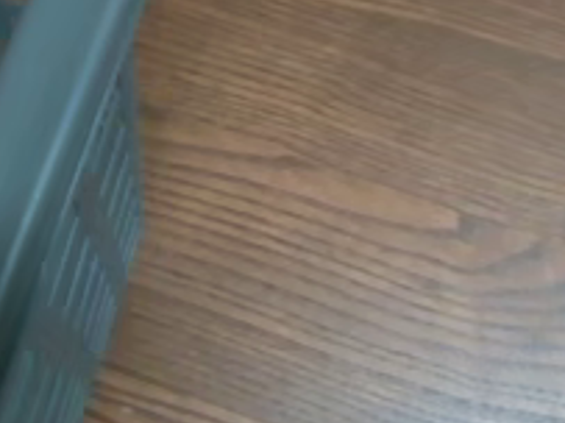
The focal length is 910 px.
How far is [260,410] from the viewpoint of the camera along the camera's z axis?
39.3 cm

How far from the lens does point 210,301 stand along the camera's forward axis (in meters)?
0.407

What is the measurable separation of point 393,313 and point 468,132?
9.4 cm

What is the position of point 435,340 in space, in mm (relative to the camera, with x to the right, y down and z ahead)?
(68, 58, 403)

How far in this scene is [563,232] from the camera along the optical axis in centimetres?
41.9

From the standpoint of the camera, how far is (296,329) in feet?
1.324

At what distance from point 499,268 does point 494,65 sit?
0.099 meters

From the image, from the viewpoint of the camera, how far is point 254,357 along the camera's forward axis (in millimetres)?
400

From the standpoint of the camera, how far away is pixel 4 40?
0.360 m

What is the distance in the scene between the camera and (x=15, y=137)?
0.159 meters

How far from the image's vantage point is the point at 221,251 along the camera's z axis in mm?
414

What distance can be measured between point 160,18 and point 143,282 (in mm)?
130

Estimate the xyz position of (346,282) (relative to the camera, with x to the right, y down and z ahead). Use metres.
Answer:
(0.029, 0.033, 0.410)

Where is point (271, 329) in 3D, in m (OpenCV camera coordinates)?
(-0.005, 0.054, 0.403)

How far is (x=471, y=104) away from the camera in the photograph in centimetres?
43.7
